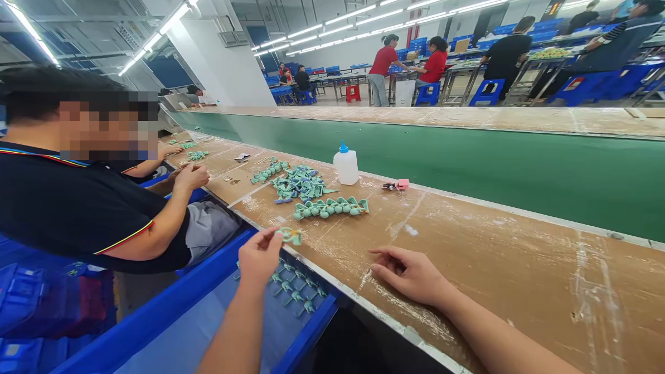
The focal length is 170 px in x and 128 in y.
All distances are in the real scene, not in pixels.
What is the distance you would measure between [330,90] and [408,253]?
6.45 meters

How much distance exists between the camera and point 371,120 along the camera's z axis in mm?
1128

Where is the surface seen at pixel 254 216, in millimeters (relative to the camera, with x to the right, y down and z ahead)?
(-257, 131, 577)

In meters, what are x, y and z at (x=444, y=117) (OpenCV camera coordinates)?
(0.646, -0.533, 1.004)

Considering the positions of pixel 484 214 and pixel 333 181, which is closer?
pixel 484 214

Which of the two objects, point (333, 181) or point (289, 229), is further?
point (333, 181)

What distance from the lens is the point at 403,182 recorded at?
534 mm

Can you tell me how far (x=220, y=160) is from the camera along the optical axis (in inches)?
39.89

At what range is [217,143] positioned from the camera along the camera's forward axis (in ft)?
4.38

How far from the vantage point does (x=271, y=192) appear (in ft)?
2.20

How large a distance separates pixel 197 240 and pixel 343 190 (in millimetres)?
622

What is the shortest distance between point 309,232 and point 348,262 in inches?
5.72

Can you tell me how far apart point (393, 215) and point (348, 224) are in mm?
127

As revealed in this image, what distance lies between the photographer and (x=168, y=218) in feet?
1.71

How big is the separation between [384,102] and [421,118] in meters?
2.61

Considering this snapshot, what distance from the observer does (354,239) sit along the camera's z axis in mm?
444

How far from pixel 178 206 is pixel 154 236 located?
0.405ft

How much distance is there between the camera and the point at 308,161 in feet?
2.72

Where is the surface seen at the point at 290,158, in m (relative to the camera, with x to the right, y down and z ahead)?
(-0.216, -0.194, 0.878)

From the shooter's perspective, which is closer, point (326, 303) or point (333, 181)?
point (326, 303)

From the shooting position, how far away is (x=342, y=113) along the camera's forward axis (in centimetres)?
138.2
